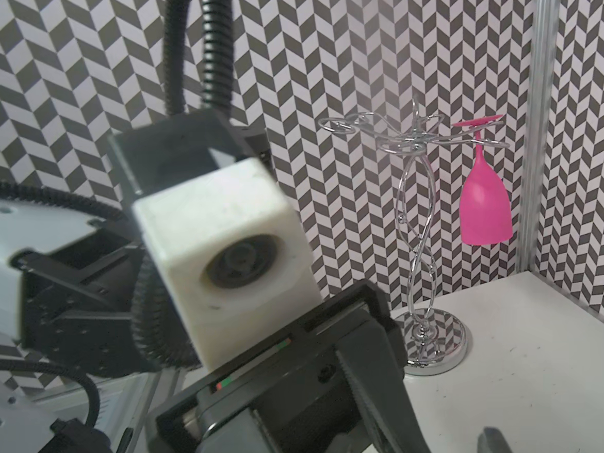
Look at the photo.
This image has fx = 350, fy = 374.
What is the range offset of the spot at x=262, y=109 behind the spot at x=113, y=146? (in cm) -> ~49.7 cm.
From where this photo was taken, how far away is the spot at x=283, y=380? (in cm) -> ~13.1 cm.
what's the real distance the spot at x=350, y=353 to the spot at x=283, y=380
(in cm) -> ~2.6 cm.
